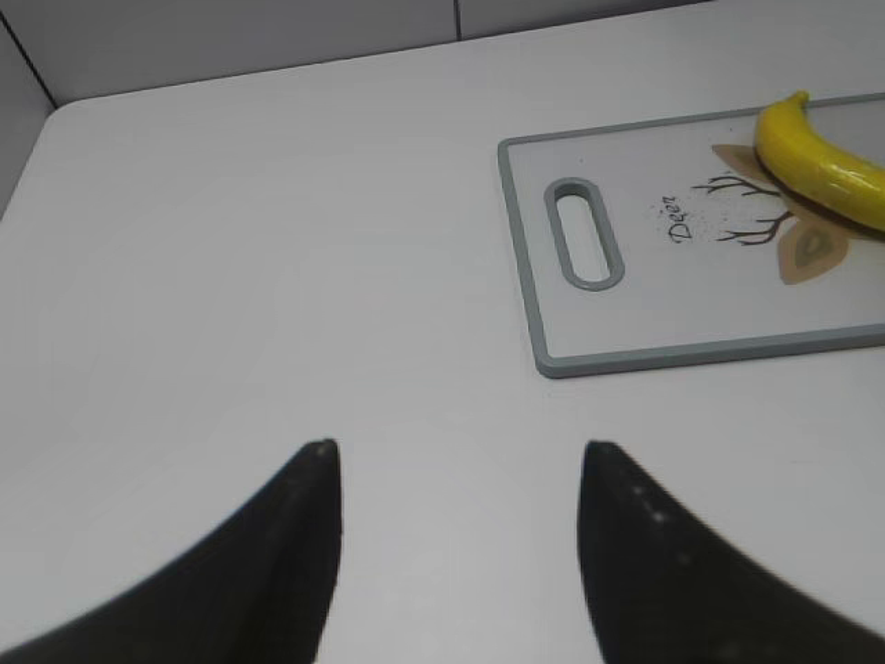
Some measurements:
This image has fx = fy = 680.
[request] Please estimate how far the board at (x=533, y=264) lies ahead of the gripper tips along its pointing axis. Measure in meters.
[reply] roughly 0.332 meters
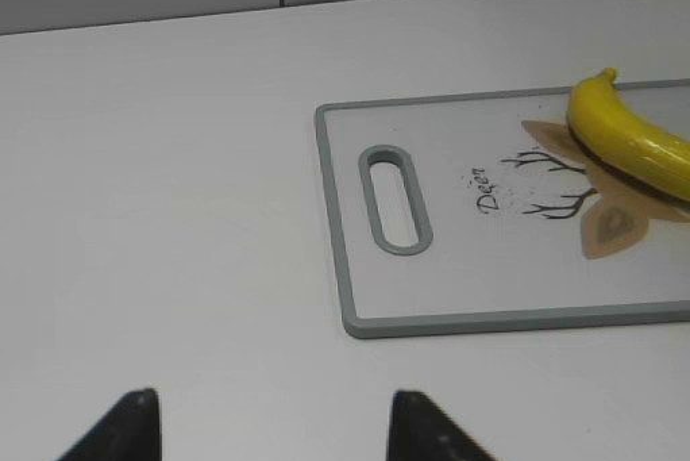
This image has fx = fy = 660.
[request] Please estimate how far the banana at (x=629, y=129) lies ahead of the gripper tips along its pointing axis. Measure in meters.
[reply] roughly 0.358 meters
